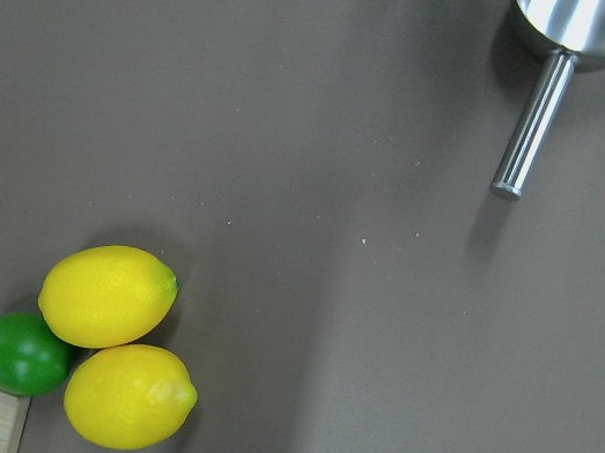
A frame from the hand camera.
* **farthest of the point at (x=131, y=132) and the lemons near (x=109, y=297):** The point at (x=131, y=132).
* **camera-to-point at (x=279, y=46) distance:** 15.2 inches.
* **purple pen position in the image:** Not in view.
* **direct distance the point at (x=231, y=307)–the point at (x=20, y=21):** 10.8 inches.
